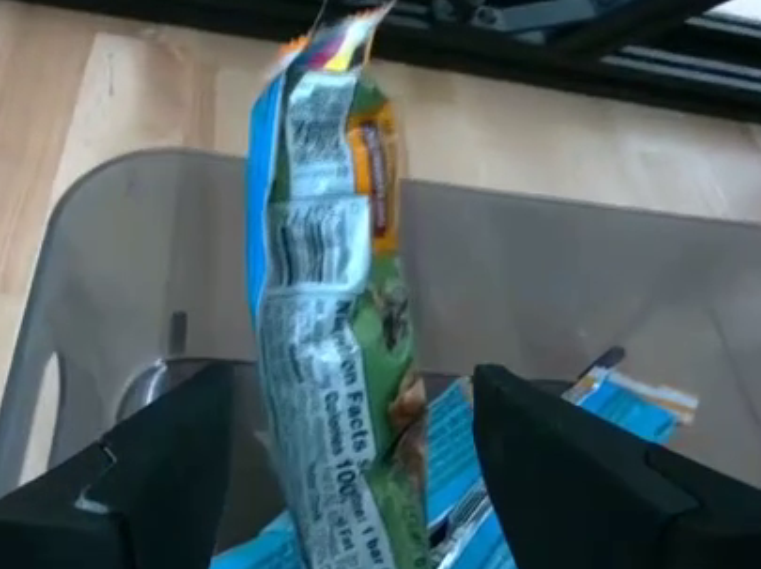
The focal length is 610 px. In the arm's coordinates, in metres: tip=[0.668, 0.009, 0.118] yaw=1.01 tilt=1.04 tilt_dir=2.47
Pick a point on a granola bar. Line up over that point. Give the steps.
Granola bar: pixel (322, 261)
Spot straight below the gripper: (354, 389)
Offset right in the image ≈ -0.010 m
Offset up in the image ≈ 0.012 m
Image right, in the arm's axes = (cos(yaw), sin(yaw)) = (cos(1.01), sin(1.01)) = (0.532, 0.847)
Image up, in the arm's axes = (-sin(yaw), cos(yaw)) = (-0.847, 0.532)
Move = offset right · image right + offset up · image up = -0.010 · (0.532, 0.847) + 0.012 · (-0.847, 0.532) = (-0.015, -0.002) m
Goal = tip + move = (0.668, 0.009) + (-0.015, -0.002) = (0.653, 0.007) m
Distance to move = √((-0.015)² + (-0.002)²) = 0.015 m
Lined up before the move (within 0.02 m)? 0.015 < 0.02, so yes
